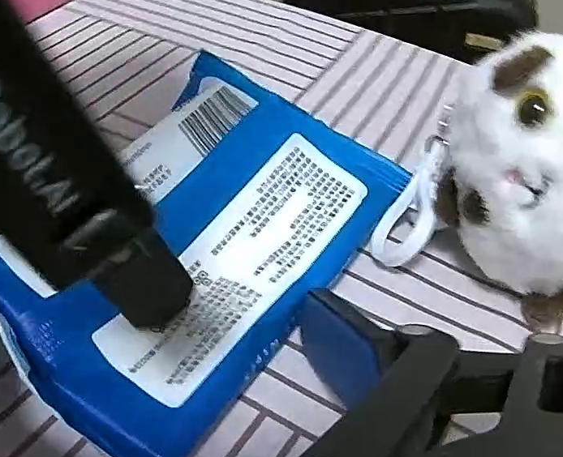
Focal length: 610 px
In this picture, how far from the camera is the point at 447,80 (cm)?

I'd say 26.5 cm.

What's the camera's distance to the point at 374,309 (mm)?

Depth: 169 mm.

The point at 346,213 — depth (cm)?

Close to 17.4 cm.

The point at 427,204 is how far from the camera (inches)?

The camera is 6.9 in from the point at 427,204.

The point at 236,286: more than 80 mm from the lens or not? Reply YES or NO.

YES.

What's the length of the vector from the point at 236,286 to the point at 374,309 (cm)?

I'd say 4.2 cm.

